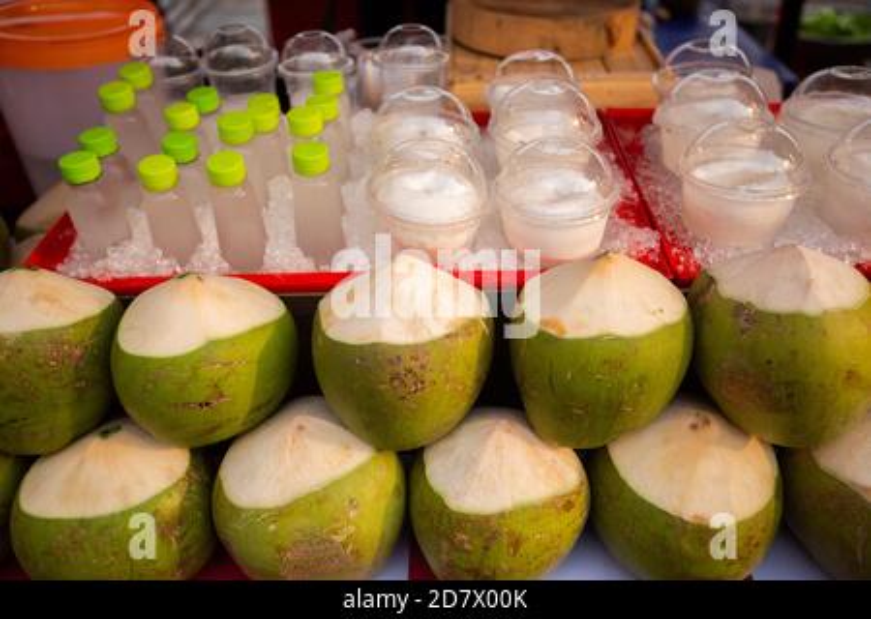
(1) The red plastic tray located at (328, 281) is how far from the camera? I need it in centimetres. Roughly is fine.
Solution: 99
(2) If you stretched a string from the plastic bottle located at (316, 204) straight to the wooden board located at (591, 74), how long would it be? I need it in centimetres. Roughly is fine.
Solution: 62
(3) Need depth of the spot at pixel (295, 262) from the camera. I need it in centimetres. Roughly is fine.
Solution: 104
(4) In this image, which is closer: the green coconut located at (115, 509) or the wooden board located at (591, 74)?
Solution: green coconut
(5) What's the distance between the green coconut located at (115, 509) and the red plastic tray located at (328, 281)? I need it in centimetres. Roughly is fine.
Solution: 26
